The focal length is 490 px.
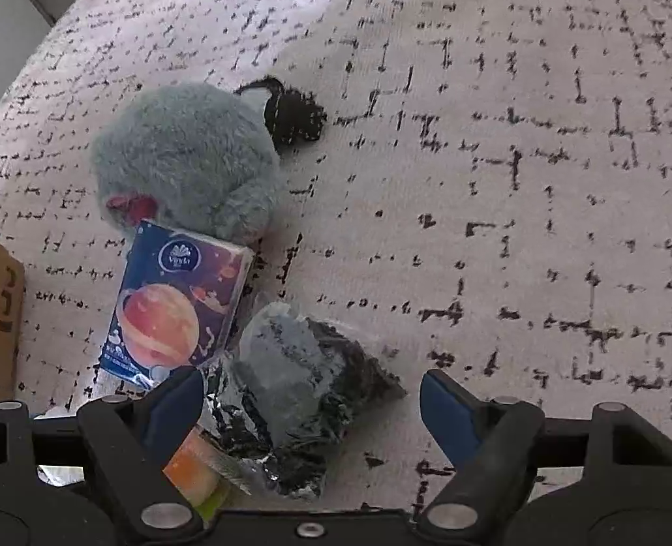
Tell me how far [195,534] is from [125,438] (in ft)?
0.097

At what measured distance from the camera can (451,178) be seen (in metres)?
0.229

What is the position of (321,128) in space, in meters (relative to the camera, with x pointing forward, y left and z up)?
(0.269, 0.008, 0.082)

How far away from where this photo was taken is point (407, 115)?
0.834 ft

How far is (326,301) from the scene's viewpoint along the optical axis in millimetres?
219

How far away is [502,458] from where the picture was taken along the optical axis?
0.072 metres

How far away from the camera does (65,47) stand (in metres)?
0.468

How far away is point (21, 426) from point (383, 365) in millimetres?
146

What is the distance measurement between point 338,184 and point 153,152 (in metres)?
0.095

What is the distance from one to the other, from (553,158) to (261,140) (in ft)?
0.468

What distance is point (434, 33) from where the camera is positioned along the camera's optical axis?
28.1 centimetres

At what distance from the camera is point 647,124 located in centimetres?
21.2

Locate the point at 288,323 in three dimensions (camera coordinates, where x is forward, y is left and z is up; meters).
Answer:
(0.188, 0.018, -0.020)

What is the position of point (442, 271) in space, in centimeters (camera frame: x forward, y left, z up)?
(20.9, -4.6, 0.0)

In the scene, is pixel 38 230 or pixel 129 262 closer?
pixel 129 262

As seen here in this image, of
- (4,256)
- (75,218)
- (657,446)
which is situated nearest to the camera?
(657,446)

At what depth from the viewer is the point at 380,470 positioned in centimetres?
17.7

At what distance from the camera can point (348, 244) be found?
0.228 m

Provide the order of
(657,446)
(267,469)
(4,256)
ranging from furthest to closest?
1. (4,256)
2. (267,469)
3. (657,446)

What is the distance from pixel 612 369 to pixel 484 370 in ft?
0.178

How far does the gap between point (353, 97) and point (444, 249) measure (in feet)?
0.381

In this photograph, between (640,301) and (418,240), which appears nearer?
(640,301)
